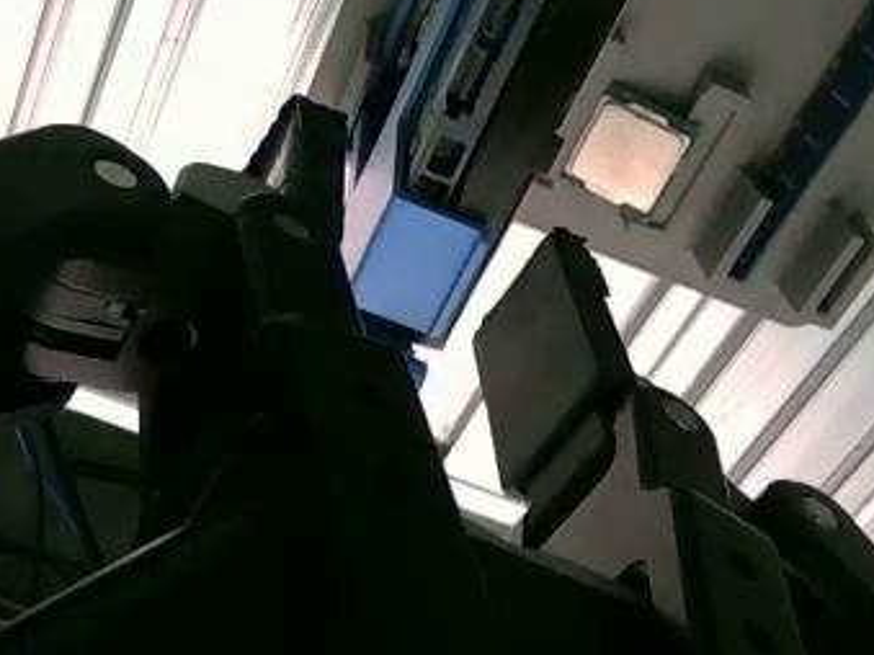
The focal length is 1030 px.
Which way do you tap the square silver processor chip near (635, 156), right or left in this view, to open the gap between it and the disk? right
Using a heat-style depth colormap where near is light and far is dark, would the disk or the square silver processor chip near (635, 156) be the lighter patch? Answer the disk or the square silver processor chip near (635, 156). the disk
Answer true or false: the square silver processor chip near (635, 156) is to the right of the disk. true
If the camera fired its flash, would the disk catch less of that light than the square silver processor chip near (635, 156)? no
